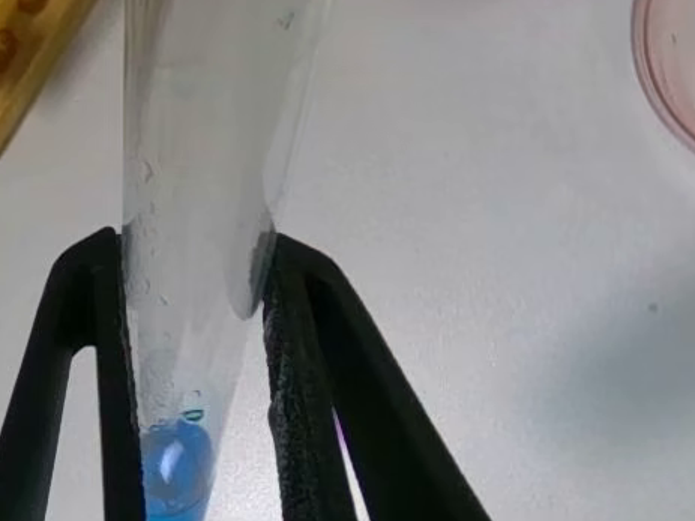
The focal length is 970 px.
(1) Which is further into the scene, the spot at [77, 143] or the spot at [467, 204]? Reply in plain English.
Solution: Of the spot at [77, 143] and the spot at [467, 204], the more remote from the camera is the spot at [77, 143].
(2) Let me check the distance from the spot at [521, 3] to the spot at [566, 204]. Reply in plain English.
Solution: The distance separating the spot at [521, 3] and the spot at [566, 204] is roughly 2.6 inches.
(3) What's the z-distance of the spot at [557, 485] from the camera? Reply in plain English.
Solution: Relative to the camera, the spot at [557, 485] sits at a depth of 12.1 inches.
(4) Depth of the spot at [368, 173] from the viewer? Reply in plain English.
Solution: Measured from the camera, the spot at [368, 173] is 13.3 inches away.
(5) How far apart, point to point, are the spot at [467, 204] and the spot at [327, 242]? Reply in plain English.
Solution: The distance from the spot at [467, 204] to the spot at [327, 242] is 1.9 inches.
(6) Could you estimate how far the spot at [566, 204] is from the camera? Reply in plain English.
Solution: From the lens, the spot at [566, 204] is about 12.3 inches away.
(7) I'd like the distance from the camera to the spot at [327, 242]. Reply in plain English.
Solution: The camera is separated from the spot at [327, 242] by 13.4 inches.
(8) Report the depth value at the spot at [521, 3]. Reply in plain English.
Solution: The distance between the lens and the spot at [521, 3] is 12.7 inches.
